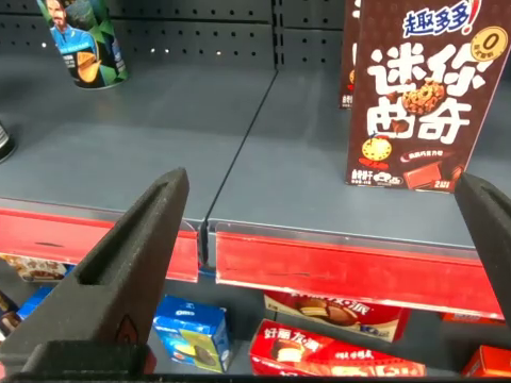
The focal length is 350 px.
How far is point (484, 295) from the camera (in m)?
0.241
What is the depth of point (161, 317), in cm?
50.3
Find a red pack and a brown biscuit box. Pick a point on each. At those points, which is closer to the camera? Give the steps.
Red pack: pixel (291, 351), depth: about 48.9 cm
Brown biscuit box: pixel (434, 43), depth: about 20.9 cm
Compare the depths: 20.9 < 48.9
Closer: brown biscuit box
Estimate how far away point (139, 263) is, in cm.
8.3
